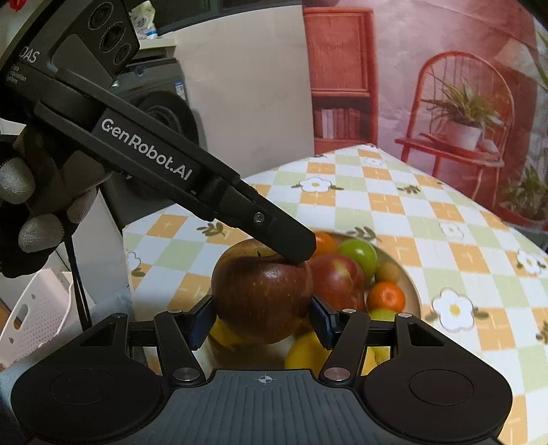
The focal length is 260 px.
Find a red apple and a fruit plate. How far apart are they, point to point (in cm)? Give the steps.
Red apple: at (261, 294), depth ≈ 11.5 cm
Fruit plate: at (212, 356), depth ≈ 20.8 cm
Offset across the image ≈ 9.1 cm
Depth offset = 20.8 - 11.5 = 9.3 cm
Straight-line distance = sqrt(offset across the image^2 + depth offset^2) = sqrt(9.1^2 + 9.3^2) = 13.0 cm
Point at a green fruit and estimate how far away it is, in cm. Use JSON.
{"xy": [360, 251], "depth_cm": 22.9}
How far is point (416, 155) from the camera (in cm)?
72.0
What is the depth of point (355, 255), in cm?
22.9
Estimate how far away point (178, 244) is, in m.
0.34
